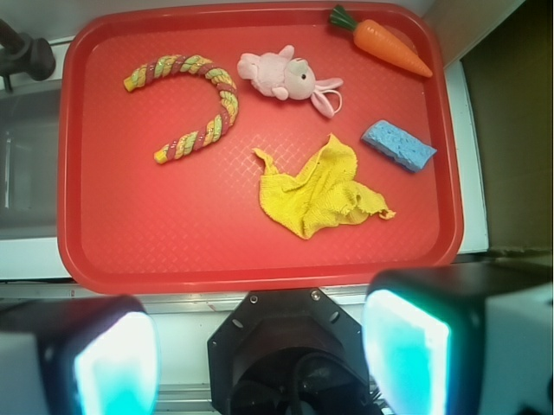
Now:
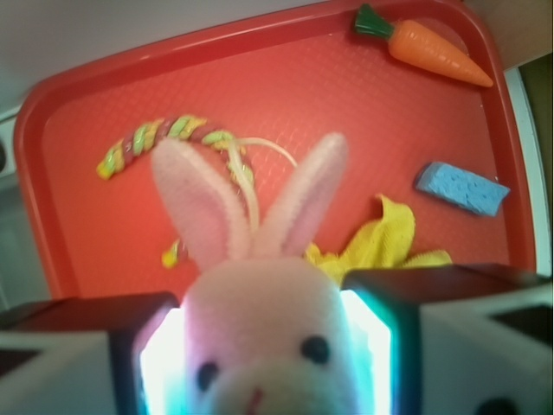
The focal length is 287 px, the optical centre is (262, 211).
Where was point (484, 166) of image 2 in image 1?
[421, 136]
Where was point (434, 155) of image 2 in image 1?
[380, 120]
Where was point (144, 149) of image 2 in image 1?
[162, 73]
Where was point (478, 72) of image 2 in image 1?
[419, 63]
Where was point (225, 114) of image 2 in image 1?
[227, 63]
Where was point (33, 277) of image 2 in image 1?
[45, 160]
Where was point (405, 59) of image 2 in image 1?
[364, 46]
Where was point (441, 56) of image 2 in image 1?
[390, 47]
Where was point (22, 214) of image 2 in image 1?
[54, 110]
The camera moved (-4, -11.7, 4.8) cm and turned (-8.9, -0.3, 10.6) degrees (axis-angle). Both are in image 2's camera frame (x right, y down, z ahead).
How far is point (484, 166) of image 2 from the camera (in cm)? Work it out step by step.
In image 1: (421, 136)
Lens distortion: too large to triangulate
Depth by eye ≈ 23.2 cm
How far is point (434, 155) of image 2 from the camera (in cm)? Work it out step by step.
In image 1: (380, 120)
Lens distortion: small
Corrected for the turn = (380, 120) rotated by (8.9, 0.3, -10.6) degrees = (366, 45)
Disparity in y = 45 - 155 = -110 px
Pixels from centre = 45 - 211 = -166 px
Depth = (focal length * move down - pixels from centre * move ahead) / disparity = (287 * (-11.7) - (-166) * 4.8) / (-110) = (-3357.9 - (-796.8)) / (-110) = -2561.1 / (-110) = 23.3 cm
